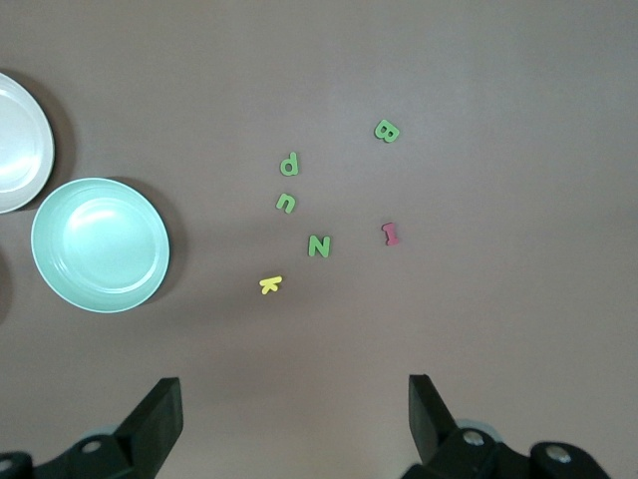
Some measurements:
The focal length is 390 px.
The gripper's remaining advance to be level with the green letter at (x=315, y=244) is 41 centimeters.
